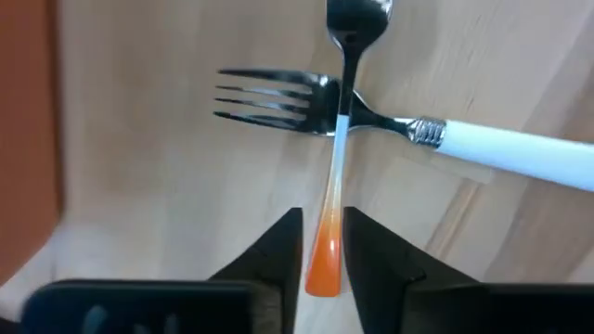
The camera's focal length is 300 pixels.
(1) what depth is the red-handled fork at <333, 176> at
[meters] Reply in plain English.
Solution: From the viewpoint of this photo, the red-handled fork at <333, 176> is 0.112 m away.
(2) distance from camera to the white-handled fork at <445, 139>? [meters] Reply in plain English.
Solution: The distance from the camera to the white-handled fork at <445, 139> is 0.118 m.
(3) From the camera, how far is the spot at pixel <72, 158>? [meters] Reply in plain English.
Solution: The spot at pixel <72, 158> appears at a camera distance of 0.140 m.
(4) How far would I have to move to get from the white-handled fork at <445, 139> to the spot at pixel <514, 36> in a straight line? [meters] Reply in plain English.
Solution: The straight-line distance between the white-handled fork at <445, 139> and the spot at pixel <514, 36> is 0.042 m.
